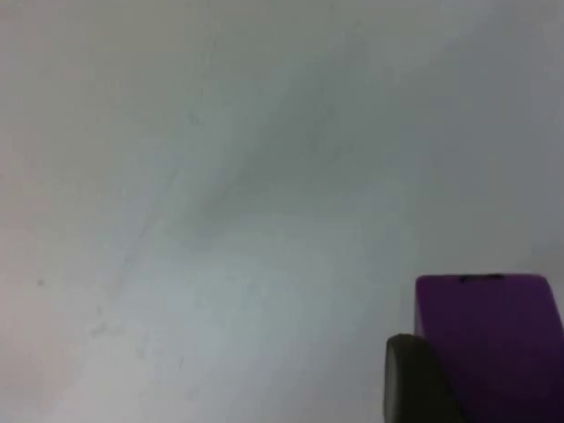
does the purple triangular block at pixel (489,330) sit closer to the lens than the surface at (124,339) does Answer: Yes.
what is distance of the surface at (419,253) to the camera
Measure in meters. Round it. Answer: 0.19 meters from the camera.
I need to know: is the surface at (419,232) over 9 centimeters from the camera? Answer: Yes.
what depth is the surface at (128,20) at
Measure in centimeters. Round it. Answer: The surface at (128,20) sits about 16 centimeters away.
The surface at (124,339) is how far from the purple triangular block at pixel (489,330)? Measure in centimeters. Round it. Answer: Straight line: 12 centimeters.
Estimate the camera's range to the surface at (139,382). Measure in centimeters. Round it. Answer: Looks like 19 centimeters.
